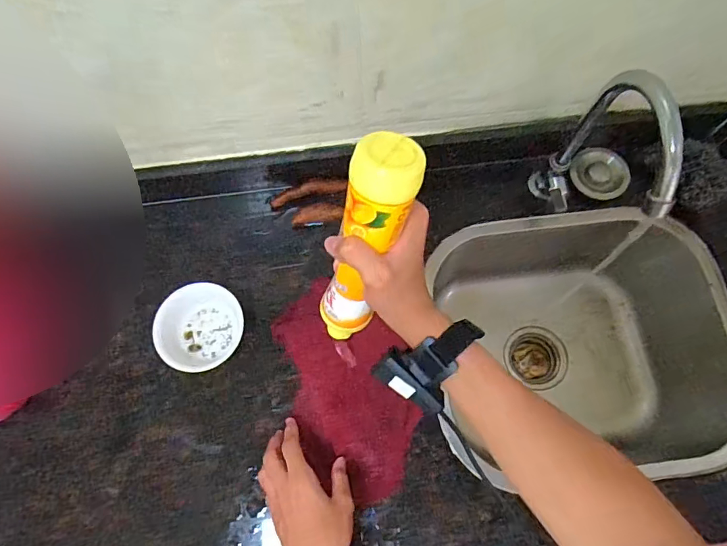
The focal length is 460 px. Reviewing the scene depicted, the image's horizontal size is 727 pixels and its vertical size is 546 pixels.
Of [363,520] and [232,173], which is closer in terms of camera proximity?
[363,520]

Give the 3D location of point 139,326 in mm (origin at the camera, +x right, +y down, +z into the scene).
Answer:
(-306, 73, 634)

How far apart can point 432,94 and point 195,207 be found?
360 mm

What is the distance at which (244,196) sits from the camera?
2.223 ft

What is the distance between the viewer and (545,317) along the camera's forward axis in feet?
2.73

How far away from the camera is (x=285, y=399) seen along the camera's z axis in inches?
23.72

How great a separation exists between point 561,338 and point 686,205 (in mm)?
284

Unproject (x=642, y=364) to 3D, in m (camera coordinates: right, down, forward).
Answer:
(0.466, 0.153, 0.777)

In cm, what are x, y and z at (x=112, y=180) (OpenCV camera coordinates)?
(-33.1, -12.2, 61.4)

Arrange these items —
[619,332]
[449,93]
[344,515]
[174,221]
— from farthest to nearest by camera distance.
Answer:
[619,332] → [174,221] → [449,93] → [344,515]

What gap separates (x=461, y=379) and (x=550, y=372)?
534 millimetres

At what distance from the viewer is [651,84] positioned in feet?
1.41

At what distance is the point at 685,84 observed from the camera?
644 millimetres

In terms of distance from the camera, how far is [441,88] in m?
0.55

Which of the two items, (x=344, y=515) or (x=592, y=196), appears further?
(x=592, y=196)

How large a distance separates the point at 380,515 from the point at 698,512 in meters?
0.66

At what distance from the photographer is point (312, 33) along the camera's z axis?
18.73 inches

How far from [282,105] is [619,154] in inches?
19.82

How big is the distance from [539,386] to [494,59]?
58.5cm

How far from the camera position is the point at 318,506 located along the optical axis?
472mm

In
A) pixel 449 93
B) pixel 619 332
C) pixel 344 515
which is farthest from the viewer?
pixel 619 332

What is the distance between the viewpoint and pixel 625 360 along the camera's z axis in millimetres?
789

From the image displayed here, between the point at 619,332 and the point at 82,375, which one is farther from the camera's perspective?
the point at 619,332
